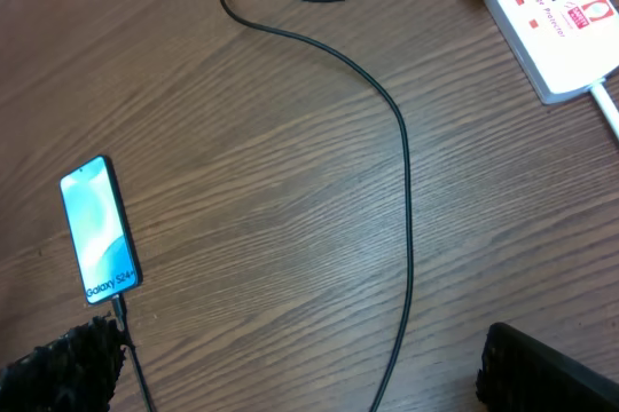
The along-axis distance from the fingertips to the charger at (x=572, y=40) works out to 22 cm.
The lateral and vertical move bringing the gripper in line with the charger at (x=572, y=40) is 19 cm right and 7 cm up.
In this image, the phone at (x=91, y=193) sits on the gripper's left.
